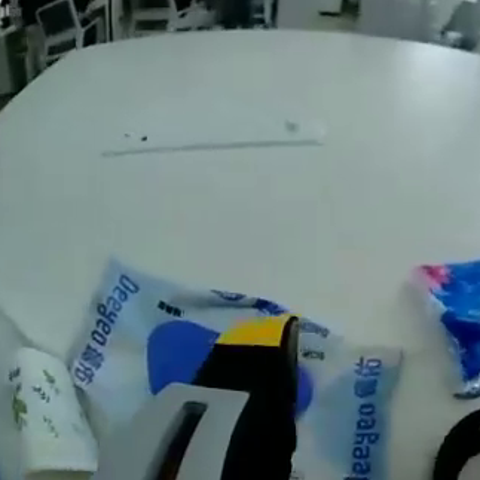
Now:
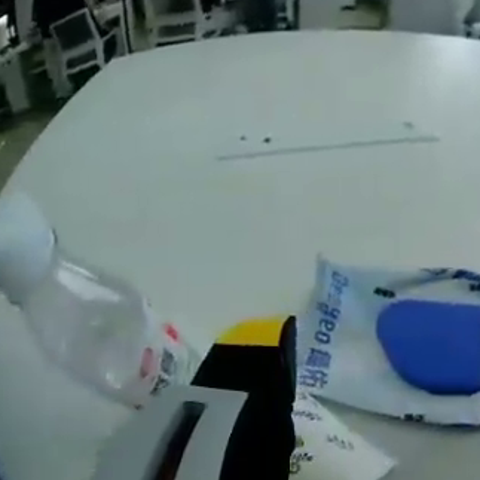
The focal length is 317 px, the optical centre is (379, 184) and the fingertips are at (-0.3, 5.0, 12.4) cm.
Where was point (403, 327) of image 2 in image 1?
[171, 347]
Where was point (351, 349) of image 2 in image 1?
[121, 357]
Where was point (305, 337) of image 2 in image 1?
[84, 334]
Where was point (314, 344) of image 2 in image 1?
[90, 341]
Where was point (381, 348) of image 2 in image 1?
[146, 363]
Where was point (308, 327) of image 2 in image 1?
[87, 325]
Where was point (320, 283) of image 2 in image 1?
[104, 284]
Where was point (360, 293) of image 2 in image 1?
[143, 303]
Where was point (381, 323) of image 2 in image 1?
[152, 338]
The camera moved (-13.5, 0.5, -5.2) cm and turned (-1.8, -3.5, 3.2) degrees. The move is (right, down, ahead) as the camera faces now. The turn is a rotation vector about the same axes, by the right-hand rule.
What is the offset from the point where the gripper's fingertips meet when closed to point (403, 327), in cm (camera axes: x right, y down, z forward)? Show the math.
In image 1: (171, 347)
Lens distortion: too large to triangulate
Estimated depth ≈ 21.1 cm
Right of the camera ≈ 1.7 cm
Down from the camera ≈ 10.3 cm
From the fingertips = (right, down, depth) - fingertips = (1.7, 10.3, 21.1) - (-0.3, 5.0, 12.4) = (2.0, 5.3, 8.7) cm
Would the fingertips close on that exact spot? no
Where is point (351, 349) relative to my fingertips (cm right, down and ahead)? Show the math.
In image 1: (121, 357)
Lens distortion: too large to triangulate
Estimated depth ≈ 19.4 cm
Right of the camera ≈ -1.9 cm
Down from the camera ≈ 11.3 cm
From the fingertips = (right, down, depth) - fingertips = (-1.9, 11.3, 19.4) - (-0.3, 5.0, 12.4) = (-1.6, 6.3, 7.0) cm
Would the fingertips close on that exact spot? no
